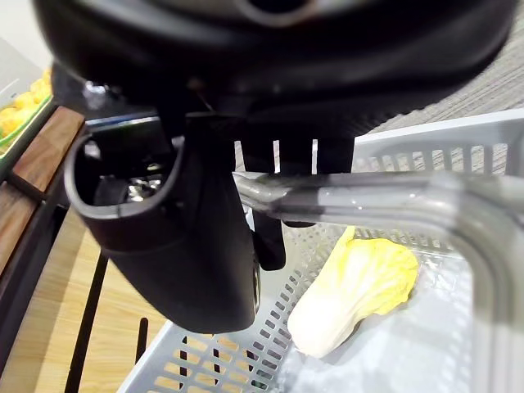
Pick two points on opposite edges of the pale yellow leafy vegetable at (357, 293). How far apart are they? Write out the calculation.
Physical size ≈ 17.1 cm
Edges: (316, 357), (391, 241)
Apparent size = sqrt((391 - 316)^2 + (357 - 241)^2) = 138 px
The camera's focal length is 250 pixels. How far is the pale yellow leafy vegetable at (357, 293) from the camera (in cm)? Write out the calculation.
Depth = focal length * physical size / apparent size = 250 * 17.1 / 138 = 31.0 cm
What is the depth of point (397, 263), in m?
0.31
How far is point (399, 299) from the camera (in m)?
0.30
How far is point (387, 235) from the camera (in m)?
0.33
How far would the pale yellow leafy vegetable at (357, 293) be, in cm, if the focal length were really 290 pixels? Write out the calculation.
Depth = focal length * physical size / apparent size = 290 * 17.1 / 138 = 35.9 cm
